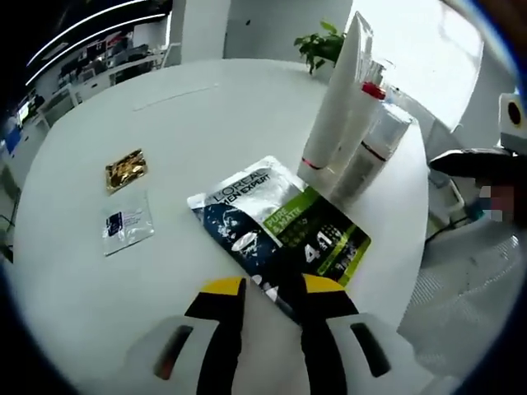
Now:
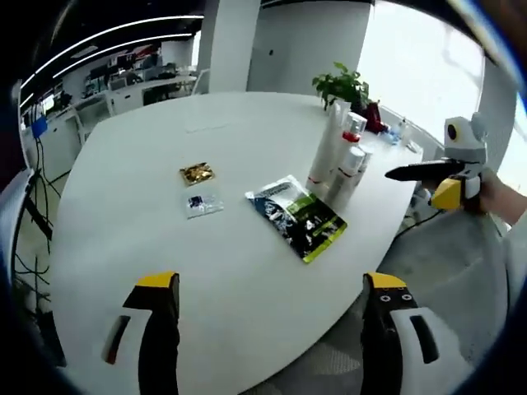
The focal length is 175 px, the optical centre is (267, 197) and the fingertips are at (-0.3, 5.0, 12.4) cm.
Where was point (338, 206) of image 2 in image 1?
[356, 209]
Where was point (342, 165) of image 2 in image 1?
[366, 138]
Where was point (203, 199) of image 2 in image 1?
[123, 218]
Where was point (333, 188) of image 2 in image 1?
[350, 178]
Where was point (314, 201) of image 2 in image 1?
[313, 201]
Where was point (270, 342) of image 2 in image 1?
out of view
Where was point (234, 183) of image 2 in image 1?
[174, 180]
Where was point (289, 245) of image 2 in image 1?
[274, 305]
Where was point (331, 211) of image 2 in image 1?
[344, 217]
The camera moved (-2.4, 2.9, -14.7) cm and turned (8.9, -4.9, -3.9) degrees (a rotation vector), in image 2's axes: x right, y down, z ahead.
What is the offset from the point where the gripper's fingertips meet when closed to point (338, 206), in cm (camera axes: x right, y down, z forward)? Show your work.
Match in image 1: (356, 209)
Lens distortion: small
With the camera's turn undone = (356, 209) rotated by (-8.9, 4.9, 3.9) degrees = (376, 245)
Parallax in y = 245 - 206 = 39 px
Pixels from centre = 245 - 197 = 48 px
Depth = (focal length × move down - pixels from centre × move ahead) / parallax = (175 × 2.9 - 48 × (-14.7)) / 39 = (507.5 - (-705.6)) / 39 = 1213.1 / 39 = 31.1 cm
Right of the camera ≈ 13.4 cm
Down from the camera ≈ 1.8 cm
From the fingertips = (right, down, depth) - fingertips = (13.4, 1.8, 31.1) - (-0.3, 5.0, 12.4) = (13.7, -3.2, 18.7) cm
Between the fingers? no
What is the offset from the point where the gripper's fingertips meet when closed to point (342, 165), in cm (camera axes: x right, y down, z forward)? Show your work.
Match in image 1: (366, 138)
Lens distortion: too large to triangulate
Estimated depth ≈ 26.8 cm
Right of the camera ≈ 12.3 cm
Down from the camera ≈ -5.3 cm
From the fingertips = (right, down, depth) - fingertips = (12.3, -5.3, 26.8) - (-0.3, 5.0, 12.4) = (12.6, -10.3, 14.4) cm
Between the fingers? no
